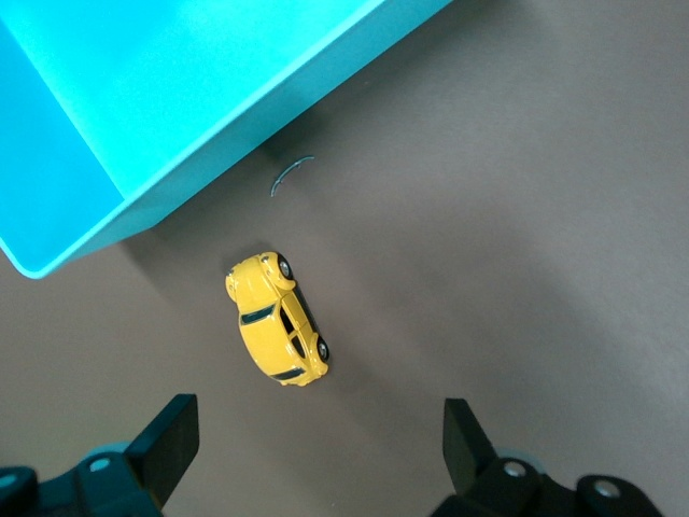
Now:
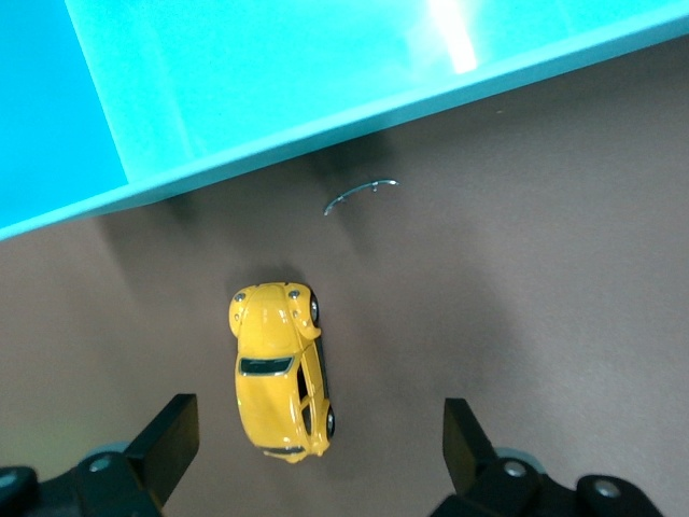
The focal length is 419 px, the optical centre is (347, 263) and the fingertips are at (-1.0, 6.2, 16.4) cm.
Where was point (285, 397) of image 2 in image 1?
[276, 334]
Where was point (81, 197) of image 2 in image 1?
[94, 223]
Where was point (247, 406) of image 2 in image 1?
[252, 346]
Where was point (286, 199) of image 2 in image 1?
[243, 193]
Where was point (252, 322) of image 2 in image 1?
[242, 287]
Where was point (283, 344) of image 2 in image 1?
[266, 296]
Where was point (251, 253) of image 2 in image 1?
[233, 241]
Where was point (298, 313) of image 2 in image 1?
[271, 272]
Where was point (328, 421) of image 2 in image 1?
[321, 348]
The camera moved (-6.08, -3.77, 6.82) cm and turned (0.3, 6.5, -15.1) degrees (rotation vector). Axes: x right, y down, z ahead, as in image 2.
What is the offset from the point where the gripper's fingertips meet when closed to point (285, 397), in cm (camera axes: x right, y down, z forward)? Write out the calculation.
Match in image 1: (276, 334)
Lens distortion: small
With the camera's turn undone = (276, 334) rotated by (-0.3, -6.5, 15.1) degrees = (209, 310)
Parallax in y = 310 - 397 = -87 px
Pixels from centre = 310 - 263 = 47 px
Depth = (focal length * move down - pixels from centre * move ahead) / parallax = (419 * (-3.77) - 47 * 6.82) / (-87) = (-1579.63 - 320.54) / (-87) = -1900.17 / (-87) = 21.8 cm
Right of the camera = (x - centre x) * depth / focal length = (285 - 347) * 21.8 / 419 = -3.2 cm
Down from the camera = (y - centre y) * depth / focal length = (397 - 263) * 21.8 / 419 = 7.0 cm
Offset = (right, down, depth) - fingertips = (-3.2, 7.0, 21.8) - (-1.0, 6.2, 16.4) = (-2.2, 0.8, 5.4) cm
Between the fingers? no
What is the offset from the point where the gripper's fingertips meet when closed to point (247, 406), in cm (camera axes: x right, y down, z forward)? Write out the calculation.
Match in image 1: (252, 346)
Lens distortion: small
With the camera's turn undone = (252, 346) rotated by (-0.3, -6.5, 15.1) degrees = (181, 316)
Parallax in y = 316 - 406 = -90 px
Pixels from centre = 316 - 263 = 53 px
Depth = (focal length * move down - pixels from centre * move ahead) / parallax = (419 * (-3.77) - 53 * 6.82) / (-90) = (-1579.63 - 361.46) / (-90) = -1941.09 / (-90) = 21.6 cm
Right of the camera = (x - centre x) * depth / focal length = (247 - 347) * 21.6 / 419 = -5.2 cm
Down from the camera = (y - centre y) * depth / focal length = (406 - 263) * 21.6 / 419 = 7.4 cm
Offset = (right, down, depth) - fingertips = (-5.2, 7.4, 21.6) - (-1.0, 6.2, 16.4) = (-4.2, 1.2, 5.2) cm
Between the fingers? no
